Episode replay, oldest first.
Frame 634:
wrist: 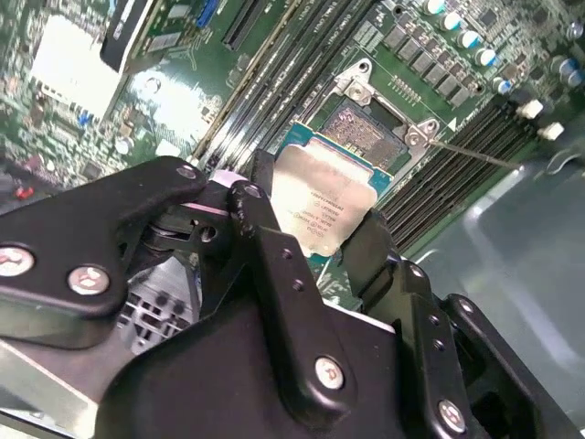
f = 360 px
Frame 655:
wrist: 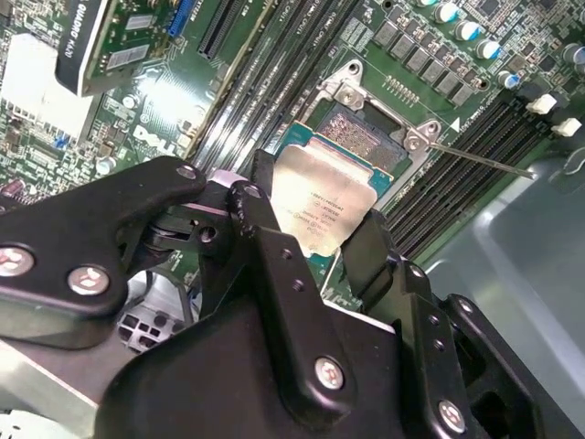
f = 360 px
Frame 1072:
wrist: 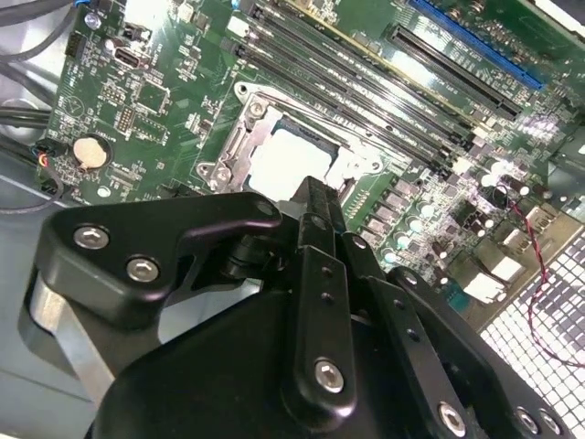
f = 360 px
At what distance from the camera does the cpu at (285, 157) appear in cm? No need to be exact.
Along the camera's viewing axis, the cpu at (285, 157) is 22 cm out.
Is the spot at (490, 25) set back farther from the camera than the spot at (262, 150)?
Nope.
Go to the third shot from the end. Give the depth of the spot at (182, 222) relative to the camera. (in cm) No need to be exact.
The spot at (182, 222) lies at roughly 11 cm from the camera.
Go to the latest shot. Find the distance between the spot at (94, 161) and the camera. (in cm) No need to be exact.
As far as I can tell, the spot at (94, 161) is 23 cm from the camera.
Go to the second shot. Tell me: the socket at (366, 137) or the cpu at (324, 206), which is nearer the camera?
Comparing how far the socket at (366, 137) and the cpu at (324, 206) are from the camera, the nearer is the cpu.
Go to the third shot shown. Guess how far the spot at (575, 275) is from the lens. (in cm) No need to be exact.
The distance from the camera to the spot at (575, 275) is 21 cm.
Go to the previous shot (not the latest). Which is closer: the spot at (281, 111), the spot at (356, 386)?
Between the spot at (281, 111) and the spot at (356, 386), the lens is nearest to the spot at (356, 386).
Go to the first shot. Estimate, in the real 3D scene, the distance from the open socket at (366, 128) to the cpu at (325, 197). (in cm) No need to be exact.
Measured point to point, the open socket at (366, 128) and the cpu at (325, 197) are 9 cm apart.
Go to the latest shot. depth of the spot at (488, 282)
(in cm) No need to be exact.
The spot at (488, 282) has a depth from the camera of 24 cm.
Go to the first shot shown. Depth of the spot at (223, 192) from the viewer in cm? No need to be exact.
In camera coordinates, the spot at (223, 192) has a depth of 12 cm.
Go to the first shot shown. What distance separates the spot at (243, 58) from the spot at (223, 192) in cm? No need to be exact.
The estimated distance from the spot at (223, 192) to the spot at (243, 58) is 12 cm.
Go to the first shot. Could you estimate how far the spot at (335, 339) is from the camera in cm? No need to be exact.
Relative to the camera, the spot at (335, 339) sits at a depth of 7 cm.
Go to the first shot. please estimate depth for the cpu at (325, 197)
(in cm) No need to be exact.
The cpu at (325, 197) sits 15 cm from the camera.
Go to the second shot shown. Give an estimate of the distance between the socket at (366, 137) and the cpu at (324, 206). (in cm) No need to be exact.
The direct distance between the socket at (366, 137) and the cpu at (324, 206) works out to 8 cm.
